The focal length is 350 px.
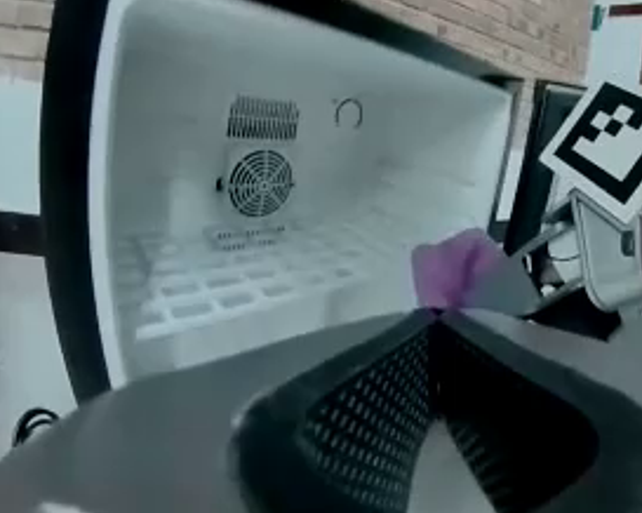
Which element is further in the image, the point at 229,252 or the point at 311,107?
the point at 311,107

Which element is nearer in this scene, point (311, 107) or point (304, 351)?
point (304, 351)

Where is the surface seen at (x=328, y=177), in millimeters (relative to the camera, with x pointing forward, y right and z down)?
(478, 7, -104)

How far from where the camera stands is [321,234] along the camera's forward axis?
0.45 meters

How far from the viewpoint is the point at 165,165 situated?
0.37 metres

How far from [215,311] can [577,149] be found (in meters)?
0.26

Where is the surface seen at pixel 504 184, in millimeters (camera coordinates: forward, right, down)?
(352, 199, -72)

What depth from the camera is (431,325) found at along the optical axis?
10.5cm

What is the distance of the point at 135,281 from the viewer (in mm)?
296

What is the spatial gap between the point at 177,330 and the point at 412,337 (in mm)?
196

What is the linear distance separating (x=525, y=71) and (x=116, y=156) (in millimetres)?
1169

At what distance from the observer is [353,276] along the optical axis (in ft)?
1.14

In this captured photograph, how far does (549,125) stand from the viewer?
0.29 metres

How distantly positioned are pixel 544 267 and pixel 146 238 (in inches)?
14.16

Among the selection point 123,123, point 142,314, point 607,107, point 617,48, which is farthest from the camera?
point 617,48

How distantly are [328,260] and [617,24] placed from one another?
4.763ft

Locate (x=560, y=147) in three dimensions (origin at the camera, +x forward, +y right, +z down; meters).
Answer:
(0.149, 0.122, -0.051)

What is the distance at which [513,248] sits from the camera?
35.2 cm

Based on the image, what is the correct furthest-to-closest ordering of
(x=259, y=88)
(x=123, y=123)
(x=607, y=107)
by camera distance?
(x=259, y=88)
(x=123, y=123)
(x=607, y=107)

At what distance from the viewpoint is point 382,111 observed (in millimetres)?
458

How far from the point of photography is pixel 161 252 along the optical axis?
13.54 inches

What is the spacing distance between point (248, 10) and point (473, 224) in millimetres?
333

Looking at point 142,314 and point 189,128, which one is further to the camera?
point 189,128
